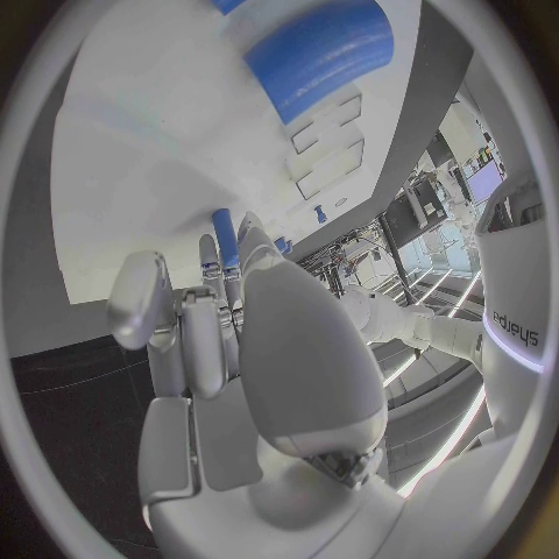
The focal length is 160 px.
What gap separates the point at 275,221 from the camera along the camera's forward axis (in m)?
0.211

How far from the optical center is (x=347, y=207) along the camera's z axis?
28.7 centimetres

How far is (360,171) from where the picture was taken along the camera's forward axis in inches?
6.83

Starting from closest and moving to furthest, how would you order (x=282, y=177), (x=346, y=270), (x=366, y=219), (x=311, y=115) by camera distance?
(x=311, y=115)
(x=282, y=177)
(x=366, y=219)
(x=346, y=270)

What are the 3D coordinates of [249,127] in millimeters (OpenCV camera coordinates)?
(-15, -75, 79)

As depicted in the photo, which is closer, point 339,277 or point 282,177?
point 282,177

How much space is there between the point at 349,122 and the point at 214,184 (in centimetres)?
11.2

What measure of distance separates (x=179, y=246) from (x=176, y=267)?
5.4 cm

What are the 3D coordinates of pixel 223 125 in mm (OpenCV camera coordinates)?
(-29, -71, 71)

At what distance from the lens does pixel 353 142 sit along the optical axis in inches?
3.94

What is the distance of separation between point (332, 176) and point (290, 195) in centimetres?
5.1

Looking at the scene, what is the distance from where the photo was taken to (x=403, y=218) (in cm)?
105.0

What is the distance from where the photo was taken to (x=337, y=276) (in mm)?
1186

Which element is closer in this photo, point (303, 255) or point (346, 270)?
point (303, 255)

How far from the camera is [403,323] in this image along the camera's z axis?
36.7cm

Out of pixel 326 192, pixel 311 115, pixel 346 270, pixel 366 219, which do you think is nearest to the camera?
pixel 311 115

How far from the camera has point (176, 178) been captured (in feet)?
0.287

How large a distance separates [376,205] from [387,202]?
2.42 inches

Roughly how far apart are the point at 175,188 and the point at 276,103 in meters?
0.086

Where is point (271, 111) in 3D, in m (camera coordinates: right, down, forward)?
(-0.001, -0.080, 0.073)

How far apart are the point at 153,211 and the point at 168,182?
2.9cm

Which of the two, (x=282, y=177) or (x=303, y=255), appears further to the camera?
(x=303, y=255)

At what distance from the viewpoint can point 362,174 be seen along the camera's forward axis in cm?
18.2
